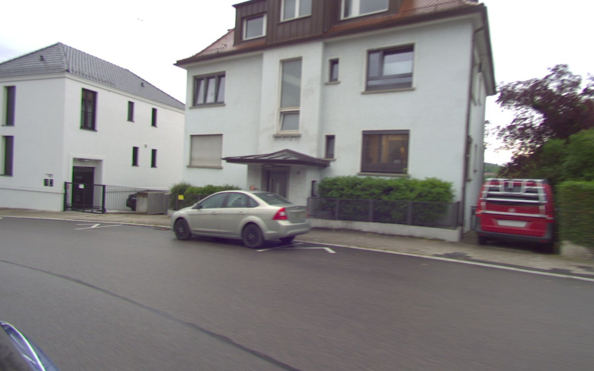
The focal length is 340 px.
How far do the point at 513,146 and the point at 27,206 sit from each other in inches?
1117

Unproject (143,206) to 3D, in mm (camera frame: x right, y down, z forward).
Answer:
(-8923, 1187, 20248)

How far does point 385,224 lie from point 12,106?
2304cm

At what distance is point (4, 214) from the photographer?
18166 millimetres

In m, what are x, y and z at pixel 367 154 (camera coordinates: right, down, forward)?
(2.71, -1.16, 13.08)

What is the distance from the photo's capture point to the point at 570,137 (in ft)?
53.6

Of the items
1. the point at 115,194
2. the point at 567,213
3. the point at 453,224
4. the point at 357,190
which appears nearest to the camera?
the point at 567,213

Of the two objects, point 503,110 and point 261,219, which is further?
point 503,110

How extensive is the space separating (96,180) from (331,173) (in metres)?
16.1

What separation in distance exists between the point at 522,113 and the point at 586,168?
728cm

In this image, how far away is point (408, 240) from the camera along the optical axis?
10142 mm

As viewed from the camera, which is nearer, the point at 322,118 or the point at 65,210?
the point at 322,118

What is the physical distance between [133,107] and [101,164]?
15.1ft

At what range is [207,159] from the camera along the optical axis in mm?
17392

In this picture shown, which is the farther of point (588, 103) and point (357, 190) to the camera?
point (588, 103)

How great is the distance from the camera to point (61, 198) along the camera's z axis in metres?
19.3

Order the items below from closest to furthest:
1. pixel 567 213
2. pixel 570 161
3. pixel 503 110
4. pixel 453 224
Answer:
1. pixel 567 213
2. pixel 453 224
3. pixel 570 161
4. pixel 503 110

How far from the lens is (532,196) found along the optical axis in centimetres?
877

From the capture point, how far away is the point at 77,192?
73.6ft

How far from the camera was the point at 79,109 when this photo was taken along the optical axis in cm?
1992

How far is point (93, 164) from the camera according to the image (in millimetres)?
21581

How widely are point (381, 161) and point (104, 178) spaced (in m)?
17.7

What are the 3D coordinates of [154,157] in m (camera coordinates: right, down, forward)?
(-10.71, -2.06, 26.01)
